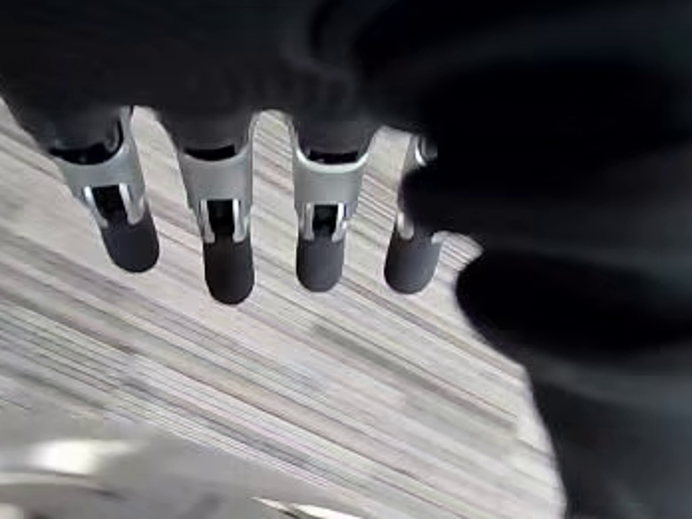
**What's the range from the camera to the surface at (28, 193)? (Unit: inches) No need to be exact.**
Roughly 22 inches.

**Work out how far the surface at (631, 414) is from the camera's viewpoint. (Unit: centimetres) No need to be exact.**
6 centimetres.

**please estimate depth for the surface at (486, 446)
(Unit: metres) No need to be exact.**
I'd say 0.71 metres.

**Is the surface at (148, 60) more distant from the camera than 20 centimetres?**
No.

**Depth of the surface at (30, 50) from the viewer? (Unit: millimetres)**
Roughly 84 millimetres from the viewpoint.

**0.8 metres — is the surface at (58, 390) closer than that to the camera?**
Yes.

